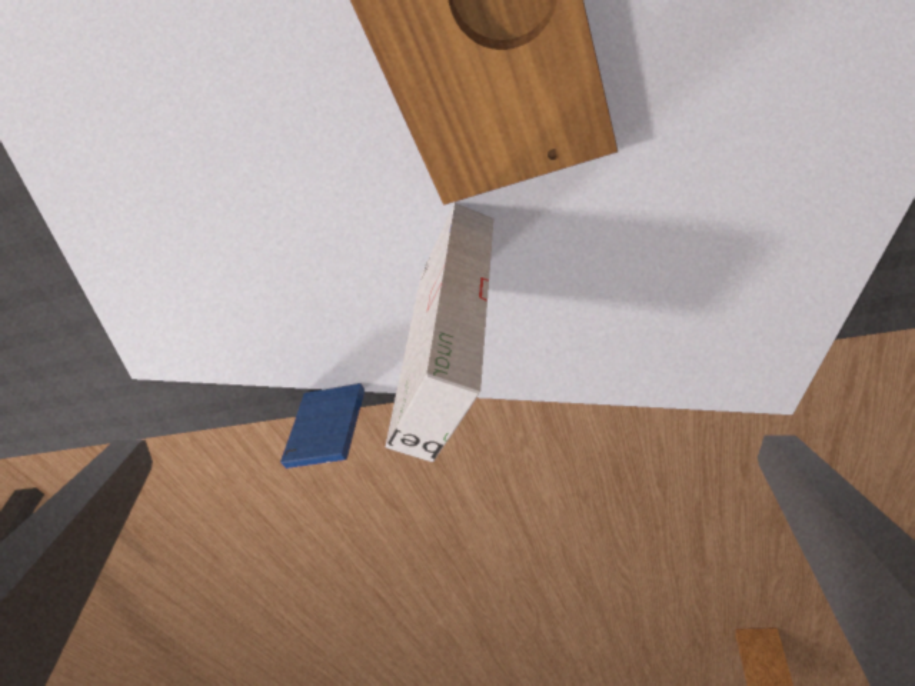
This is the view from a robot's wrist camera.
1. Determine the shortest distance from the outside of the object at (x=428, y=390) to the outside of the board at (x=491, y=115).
0.8 cm
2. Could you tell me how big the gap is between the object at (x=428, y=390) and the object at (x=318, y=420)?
9.9 cm
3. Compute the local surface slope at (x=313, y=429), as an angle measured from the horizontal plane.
90 degrees
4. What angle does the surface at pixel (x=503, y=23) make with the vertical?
90 degrees
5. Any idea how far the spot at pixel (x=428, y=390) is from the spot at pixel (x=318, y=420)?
18.1 cm
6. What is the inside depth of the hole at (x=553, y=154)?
0.3 cm
